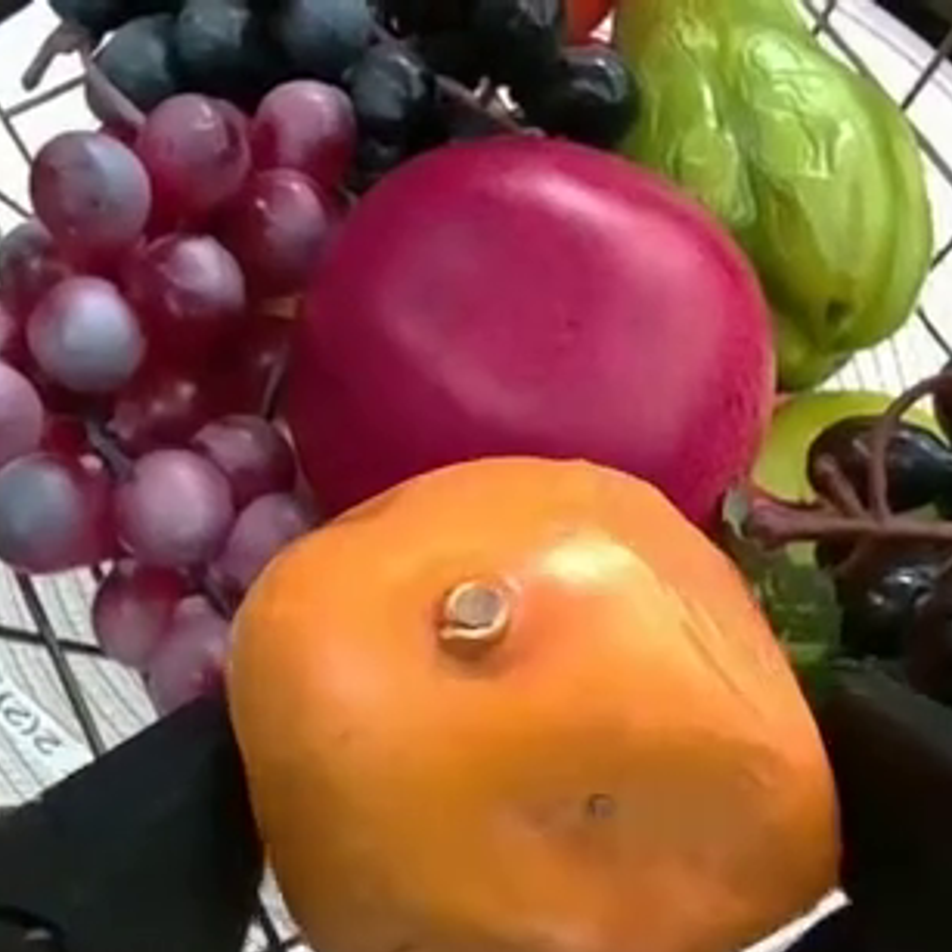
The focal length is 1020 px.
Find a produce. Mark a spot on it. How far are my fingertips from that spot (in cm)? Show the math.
Where the fingertips would meet: pixel (574, 726), depth ~ 10.9 cm
Produce: pixel (525, 730), depth ~ 8.1 cm
Ahead = object depth - fingertip depth = 8.1 - 10.9 = -2.8 cm
Right of the fingertips ~ -0.7 cm
Down from the fingertips ~ -0.4 cm
Total distance = sqrt(ahead**2 + right**2 + down**2) = sqrt((-2.8)**2 + (-0.7)**2 + (-0.4)**2) = 2.9 cm
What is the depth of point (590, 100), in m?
0.188
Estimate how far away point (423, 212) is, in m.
0.146
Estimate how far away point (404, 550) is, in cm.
8.8
